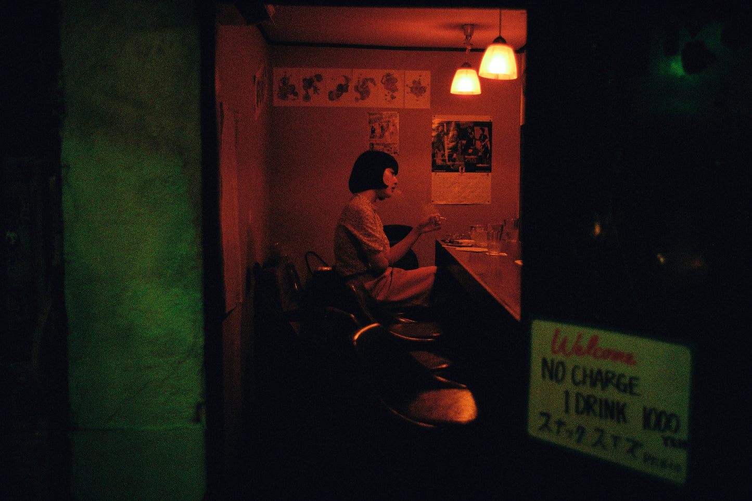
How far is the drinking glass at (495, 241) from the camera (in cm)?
320.7
